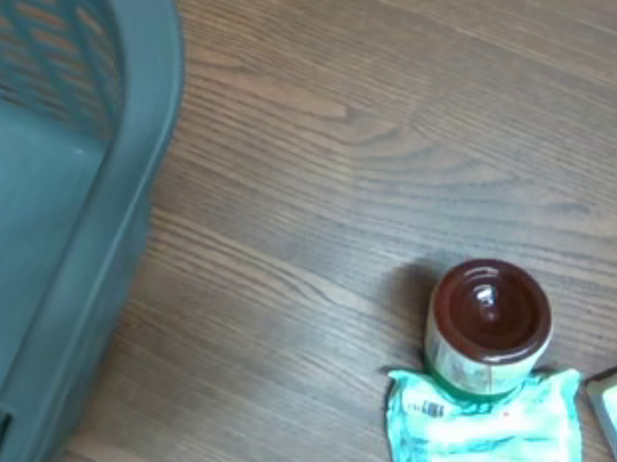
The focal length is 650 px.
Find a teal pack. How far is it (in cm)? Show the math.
Location: (512, 435)
Edges: (389, 433), (580, 433)
Apparent size = 580 - 389 = 191 px
Physical size ≈ 11.9 cm
Depth = focal length * physical size / apparent size = 650 * 11.9 / 191 = 40.5 cm
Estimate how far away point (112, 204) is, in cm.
18.9
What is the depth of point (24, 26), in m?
0.289
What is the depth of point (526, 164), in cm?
47.0
